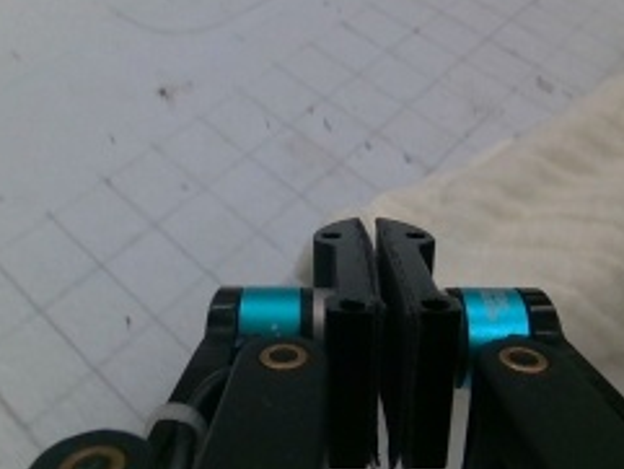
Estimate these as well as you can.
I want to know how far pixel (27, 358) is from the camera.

14.2cm

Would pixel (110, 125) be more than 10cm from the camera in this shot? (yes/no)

yes

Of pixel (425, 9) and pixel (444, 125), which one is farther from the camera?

pixel (425, 9)

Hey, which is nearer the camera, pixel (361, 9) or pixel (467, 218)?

pixel (467, 218)

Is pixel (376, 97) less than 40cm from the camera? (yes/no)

yes

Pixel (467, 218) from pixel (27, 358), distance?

12.6cm

